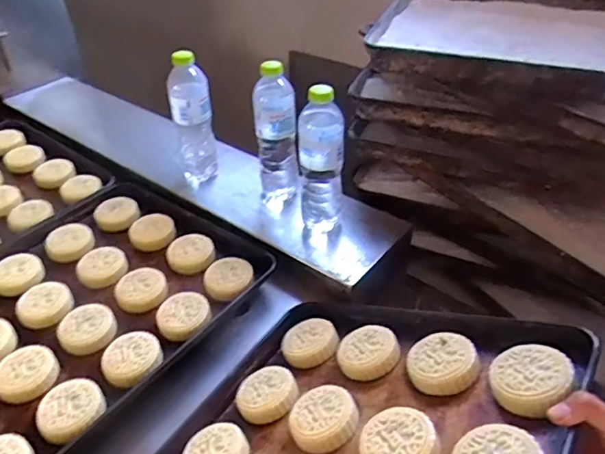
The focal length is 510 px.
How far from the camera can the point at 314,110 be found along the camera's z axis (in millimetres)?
683

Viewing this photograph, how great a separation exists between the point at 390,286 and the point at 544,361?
1.710 ft

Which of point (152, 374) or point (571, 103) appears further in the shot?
point (571, 103)

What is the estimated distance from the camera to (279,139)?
0.79m

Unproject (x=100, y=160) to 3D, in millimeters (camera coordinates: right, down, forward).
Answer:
(-394, -131, 991)

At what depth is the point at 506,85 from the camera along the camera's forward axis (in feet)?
2.37

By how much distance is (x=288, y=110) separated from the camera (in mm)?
778

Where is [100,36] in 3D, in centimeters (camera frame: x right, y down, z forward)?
(-77.0, -72.5, 192.7)

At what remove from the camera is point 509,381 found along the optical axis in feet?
1.54

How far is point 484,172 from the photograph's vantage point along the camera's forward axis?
32.83 inches

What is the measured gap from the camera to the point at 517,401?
0.46 m

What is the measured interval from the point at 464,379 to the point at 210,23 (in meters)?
1.61

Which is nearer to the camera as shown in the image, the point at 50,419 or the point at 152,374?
the point at 50,419

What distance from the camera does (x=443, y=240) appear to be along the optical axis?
0.93 metres

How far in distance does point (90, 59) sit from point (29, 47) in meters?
0.69

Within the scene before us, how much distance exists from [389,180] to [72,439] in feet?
2.21

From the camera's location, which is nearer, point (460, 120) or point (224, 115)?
point (460, 120)

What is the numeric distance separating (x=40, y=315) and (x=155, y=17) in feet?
4.67

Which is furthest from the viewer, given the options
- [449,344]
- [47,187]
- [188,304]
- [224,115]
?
[224,115]

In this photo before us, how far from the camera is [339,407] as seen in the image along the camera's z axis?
52.5 cm

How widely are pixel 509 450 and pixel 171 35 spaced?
1835 millimetres

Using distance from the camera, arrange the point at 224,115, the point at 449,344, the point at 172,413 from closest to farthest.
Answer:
the point at 449,344 < the point at 172,413 < the point at 224,115

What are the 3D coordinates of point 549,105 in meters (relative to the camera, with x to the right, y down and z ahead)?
(0.347, -0.171, 0.711)
